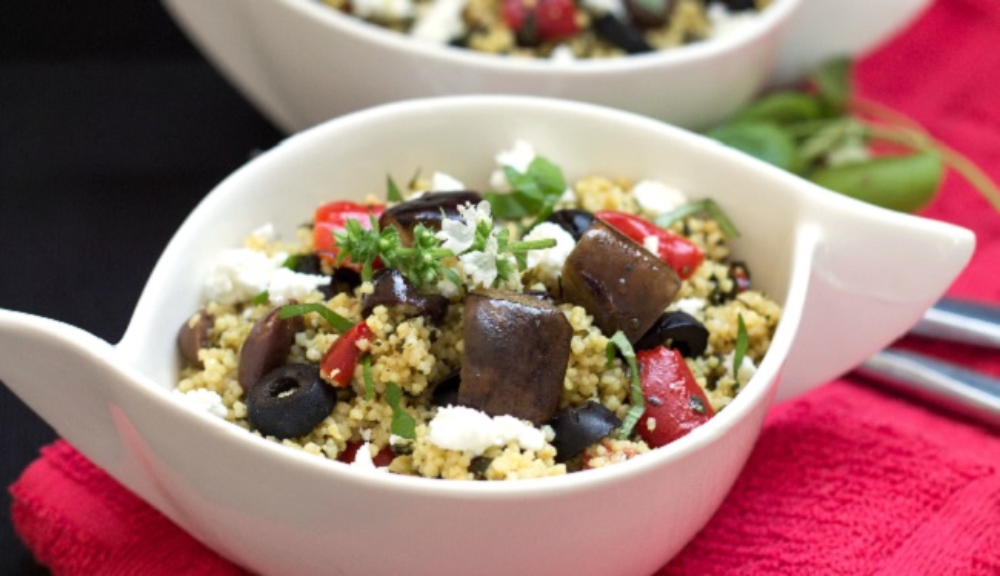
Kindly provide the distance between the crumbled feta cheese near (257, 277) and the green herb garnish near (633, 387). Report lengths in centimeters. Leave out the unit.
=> 8.3
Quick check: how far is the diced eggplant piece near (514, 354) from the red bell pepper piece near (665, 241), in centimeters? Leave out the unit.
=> 6.4
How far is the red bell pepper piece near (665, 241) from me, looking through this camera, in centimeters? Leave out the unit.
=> 41.0
